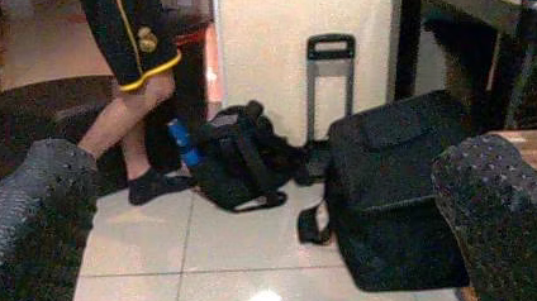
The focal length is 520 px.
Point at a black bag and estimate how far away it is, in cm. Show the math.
Location: (247, 162)
Edge pixels: (208, 122), (280, 203)
Span in the image = √((280 - 208)² + (203 - 122)²) = 108 px
Actual span ≈ 29.5 cm
Depth = focal length × actual span / span in the image = 520 × 29.5 / 108 = 142.0 cm
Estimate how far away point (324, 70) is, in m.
1.525
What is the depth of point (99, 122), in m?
1.329
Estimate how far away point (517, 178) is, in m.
0.079
